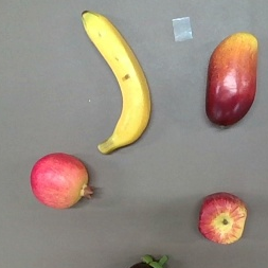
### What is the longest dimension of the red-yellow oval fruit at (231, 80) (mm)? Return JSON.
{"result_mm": 114}

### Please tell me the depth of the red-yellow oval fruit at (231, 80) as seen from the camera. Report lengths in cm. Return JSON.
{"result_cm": 50.9}

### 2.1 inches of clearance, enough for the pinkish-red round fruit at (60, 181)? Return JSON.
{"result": false}

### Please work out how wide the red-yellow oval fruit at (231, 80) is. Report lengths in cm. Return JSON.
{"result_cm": 6.3}

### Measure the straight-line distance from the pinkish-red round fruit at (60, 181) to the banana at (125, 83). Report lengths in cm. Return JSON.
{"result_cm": 15.6}

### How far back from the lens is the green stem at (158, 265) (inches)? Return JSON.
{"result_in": 23.4}

